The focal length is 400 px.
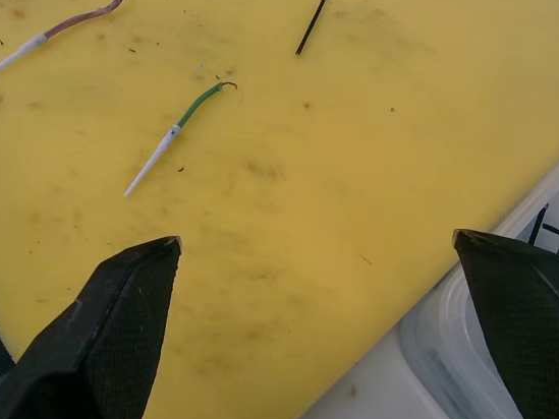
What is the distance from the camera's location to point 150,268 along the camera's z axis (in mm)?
83

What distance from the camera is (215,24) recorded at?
240mm

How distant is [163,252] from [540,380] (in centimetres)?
7.9

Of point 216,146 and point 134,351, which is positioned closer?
point 134,351

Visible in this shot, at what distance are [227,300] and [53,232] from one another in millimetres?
85

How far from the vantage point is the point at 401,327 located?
20.1 centimetres

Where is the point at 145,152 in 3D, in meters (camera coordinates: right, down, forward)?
(-0.068, -0.029, 0.204)

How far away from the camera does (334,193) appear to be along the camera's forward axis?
0.697 feet

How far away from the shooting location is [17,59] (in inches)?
8.28

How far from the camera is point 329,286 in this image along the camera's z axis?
0.197 meters

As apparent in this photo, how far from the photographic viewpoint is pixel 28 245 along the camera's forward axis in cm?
17.7

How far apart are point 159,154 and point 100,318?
15.0 centimetres

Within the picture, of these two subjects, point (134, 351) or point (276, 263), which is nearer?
point (134, 351)

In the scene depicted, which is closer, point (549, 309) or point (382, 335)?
point (549, 309)

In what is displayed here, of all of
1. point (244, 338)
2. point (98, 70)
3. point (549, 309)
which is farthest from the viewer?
point (98, 70)

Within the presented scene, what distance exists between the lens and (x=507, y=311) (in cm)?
7.9

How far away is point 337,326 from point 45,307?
0.427 feet

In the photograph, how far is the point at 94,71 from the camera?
0.215m

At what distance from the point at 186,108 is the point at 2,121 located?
3.52 inches

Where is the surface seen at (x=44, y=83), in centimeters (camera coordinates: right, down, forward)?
(-12.3, -6.6, 20.8)

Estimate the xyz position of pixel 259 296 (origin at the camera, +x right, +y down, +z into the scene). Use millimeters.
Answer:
(-9, 41, 189)

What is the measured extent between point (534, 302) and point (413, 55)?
22.7cm

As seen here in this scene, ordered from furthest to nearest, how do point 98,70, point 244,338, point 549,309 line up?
point 98,70 > point 244,338 > point 549,309
